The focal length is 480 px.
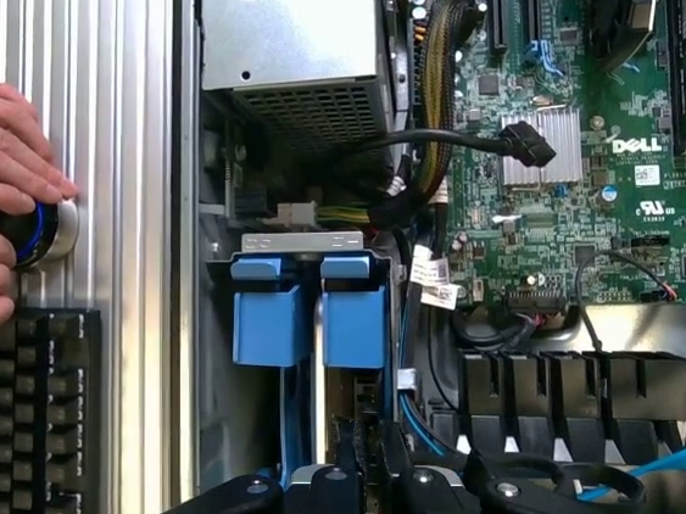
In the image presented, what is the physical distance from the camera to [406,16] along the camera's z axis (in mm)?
303

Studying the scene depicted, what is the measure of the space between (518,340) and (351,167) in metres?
0.137

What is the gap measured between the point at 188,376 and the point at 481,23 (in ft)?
0.889

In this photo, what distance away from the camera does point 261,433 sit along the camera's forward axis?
0.740 ft

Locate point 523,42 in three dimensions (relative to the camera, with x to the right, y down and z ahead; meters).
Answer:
(0.111, -0.133, 0.298)

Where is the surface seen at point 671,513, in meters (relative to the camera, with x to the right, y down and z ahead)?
(0.137, 0.107, 0.201)

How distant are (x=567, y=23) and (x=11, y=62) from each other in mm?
416

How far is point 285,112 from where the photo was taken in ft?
0.623

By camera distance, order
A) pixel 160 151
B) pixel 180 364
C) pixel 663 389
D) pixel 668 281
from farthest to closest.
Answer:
pixel 160 151 → pixel 668 281 → pixel 663 389 → pixel 180 364

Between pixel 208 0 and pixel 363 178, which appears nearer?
pixel 208 0

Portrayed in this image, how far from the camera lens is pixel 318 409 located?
0.174 metres

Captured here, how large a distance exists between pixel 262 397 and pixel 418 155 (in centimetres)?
17.0

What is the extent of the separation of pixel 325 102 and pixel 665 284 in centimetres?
21.7

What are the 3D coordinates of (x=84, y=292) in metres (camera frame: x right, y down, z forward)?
(-0.197, 0.027, 0.358)

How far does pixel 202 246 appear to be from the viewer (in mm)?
173

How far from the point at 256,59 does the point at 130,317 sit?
0.827 ft

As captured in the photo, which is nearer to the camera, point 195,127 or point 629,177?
point 195,127

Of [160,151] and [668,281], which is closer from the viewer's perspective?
[668,281]

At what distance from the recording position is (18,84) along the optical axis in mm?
376

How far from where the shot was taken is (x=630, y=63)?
0.949 ft

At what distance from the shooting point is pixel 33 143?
0.330 metres

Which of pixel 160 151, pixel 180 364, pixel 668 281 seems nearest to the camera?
pixel 180 364

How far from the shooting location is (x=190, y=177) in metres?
0.165
